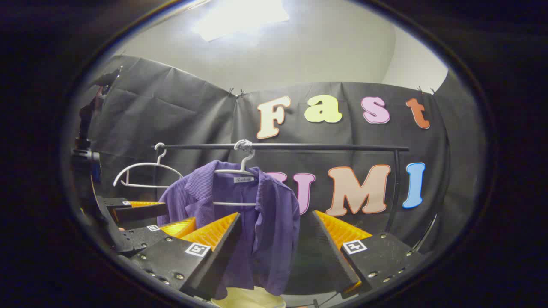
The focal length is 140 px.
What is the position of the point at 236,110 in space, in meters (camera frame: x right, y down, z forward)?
(-0.350, -0.490, 1.132)

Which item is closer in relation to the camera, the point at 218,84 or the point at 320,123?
the point at 320,123

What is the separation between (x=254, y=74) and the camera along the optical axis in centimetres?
123.4

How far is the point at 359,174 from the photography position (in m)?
0.606

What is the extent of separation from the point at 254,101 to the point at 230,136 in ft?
1.371

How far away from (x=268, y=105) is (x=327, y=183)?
77.8 cm

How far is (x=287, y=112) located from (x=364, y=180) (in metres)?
0.702

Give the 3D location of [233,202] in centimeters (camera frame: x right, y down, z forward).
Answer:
(-10.8, 13.3, 32.2)

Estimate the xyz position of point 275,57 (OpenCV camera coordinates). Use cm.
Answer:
(-0.5, -124.8, 109.7)

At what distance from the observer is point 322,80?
0.942 meters

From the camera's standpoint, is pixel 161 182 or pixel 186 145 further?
pixel 161 182

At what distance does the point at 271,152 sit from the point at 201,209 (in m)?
0.682

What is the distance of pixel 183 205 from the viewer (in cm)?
22.7

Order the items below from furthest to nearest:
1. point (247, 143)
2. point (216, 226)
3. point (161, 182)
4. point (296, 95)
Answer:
point (296, 95), point (161, 182), point (247, 143), point (216, 226)

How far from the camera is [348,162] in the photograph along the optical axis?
0.646m

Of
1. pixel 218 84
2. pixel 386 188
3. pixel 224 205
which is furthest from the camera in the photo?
pixel 218 84

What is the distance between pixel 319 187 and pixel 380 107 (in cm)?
73.0

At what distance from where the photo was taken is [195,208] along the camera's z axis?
0.722 feet

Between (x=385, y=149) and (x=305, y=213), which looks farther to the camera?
(x=305, y=213)

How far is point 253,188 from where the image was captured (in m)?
0.377

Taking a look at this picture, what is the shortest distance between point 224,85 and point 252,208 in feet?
4.776

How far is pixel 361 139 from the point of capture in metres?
0.661

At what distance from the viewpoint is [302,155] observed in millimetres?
771
